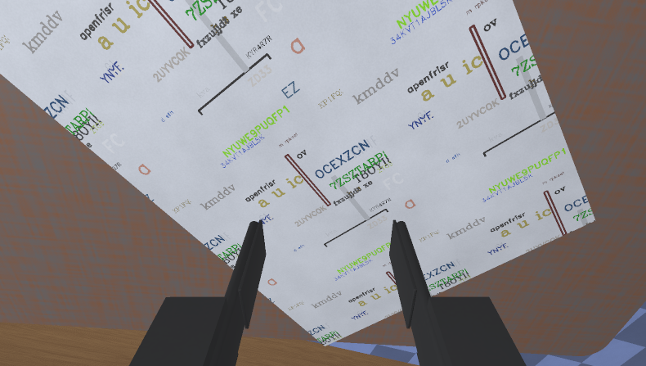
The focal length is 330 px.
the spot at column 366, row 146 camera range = 18.0 cm
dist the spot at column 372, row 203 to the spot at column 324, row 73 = 8.0 cm
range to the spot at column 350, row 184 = 19.2 cm
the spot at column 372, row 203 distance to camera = 19.9 cm
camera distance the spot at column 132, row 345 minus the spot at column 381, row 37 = 126.2 cm
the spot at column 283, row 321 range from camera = 25.1 cm
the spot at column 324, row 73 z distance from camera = 16.1 cm
